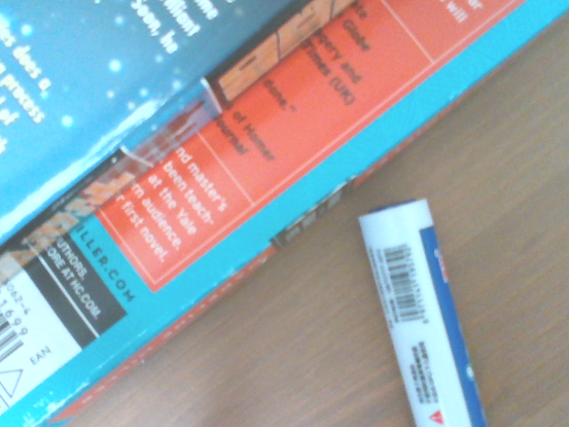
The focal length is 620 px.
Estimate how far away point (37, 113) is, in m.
0.111
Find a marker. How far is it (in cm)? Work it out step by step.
Location: (405, 257)
Edges: (397, 357), (463, 340)
Span in pixels = √((463 - 397)² + (357 - 340)²) = 68 px
Actual span ≈ 1.6 cm
Distance from the camera = focal length · actual span / span in pixels = 620 · 1.6 / 68 = 14.6 cm
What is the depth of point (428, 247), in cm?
14.7
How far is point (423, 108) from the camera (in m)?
0.134
